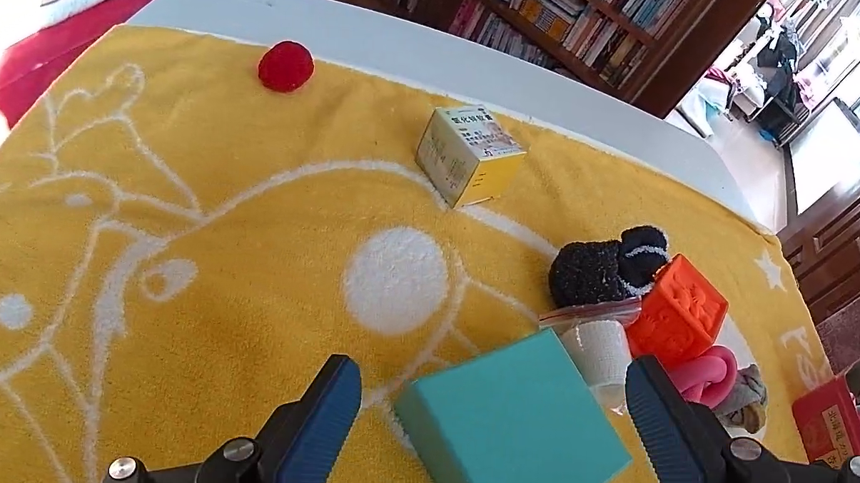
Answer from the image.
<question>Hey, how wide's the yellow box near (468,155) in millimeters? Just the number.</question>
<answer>69</answer>
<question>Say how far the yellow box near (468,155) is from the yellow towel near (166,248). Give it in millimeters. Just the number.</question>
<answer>180</answer>
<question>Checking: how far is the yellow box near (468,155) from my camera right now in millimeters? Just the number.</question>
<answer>260</answer>
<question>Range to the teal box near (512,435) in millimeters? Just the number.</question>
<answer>171</answer>
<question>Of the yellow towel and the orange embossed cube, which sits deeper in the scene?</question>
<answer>orange embossed cube</answer>
